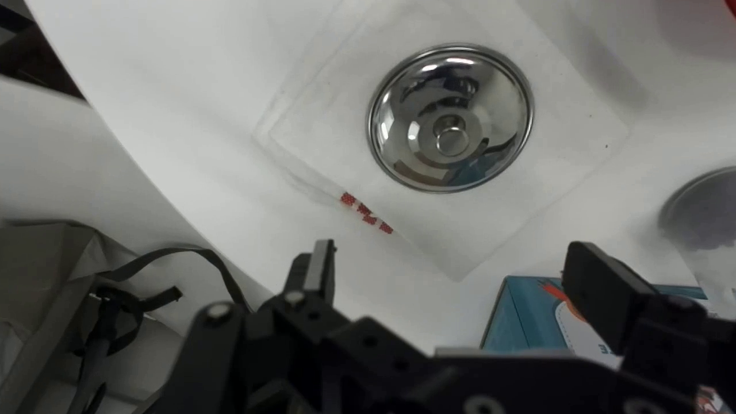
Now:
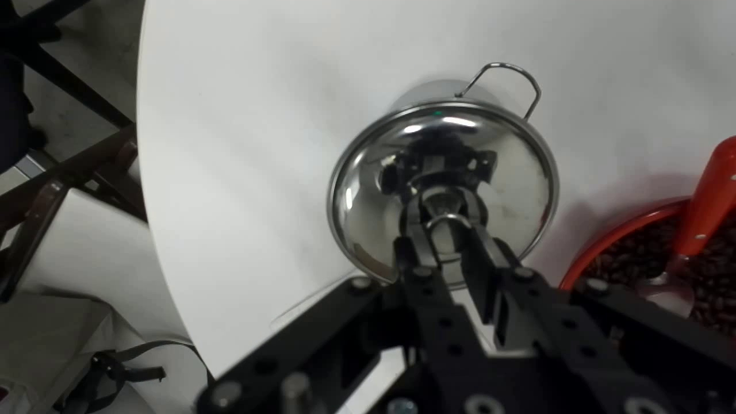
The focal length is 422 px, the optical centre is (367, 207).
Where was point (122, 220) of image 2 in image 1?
[55, 101]
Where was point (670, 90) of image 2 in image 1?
out of view
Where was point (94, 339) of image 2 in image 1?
[82, 263]
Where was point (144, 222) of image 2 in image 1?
[84, 100]
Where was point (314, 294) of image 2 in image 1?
[303, 61]
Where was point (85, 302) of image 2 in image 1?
[60, 227]
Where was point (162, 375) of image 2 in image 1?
[178, 294]
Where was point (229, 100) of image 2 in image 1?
out of view
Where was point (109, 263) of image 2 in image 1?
[66, 170]
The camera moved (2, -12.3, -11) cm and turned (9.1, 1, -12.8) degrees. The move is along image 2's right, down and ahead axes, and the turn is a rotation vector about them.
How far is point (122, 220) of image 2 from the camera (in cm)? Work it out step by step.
Match in image 1: (55, 101)
Lens distortion: small
Without the rotation = (55, 101) rotated by (-9.1, -1, 12.8) degrees = (79, 104)
Shift in y = 104 − 220 = -116 px
Pixels from centre = 104 − 207 = -103 px
Depth = (focal length × move down − pixels from centre × move ahead) / shift = (422 × (-12.3) − (-103) × (-11)) / (-116) = (-5190.6 − 1133) / (-116) = -6323.6 / (-116) = 54.5 cm
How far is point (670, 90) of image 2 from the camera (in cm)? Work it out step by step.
Match in image 1: out of view, so can't triangulate
Estimated depth ≈ 24.5 cm
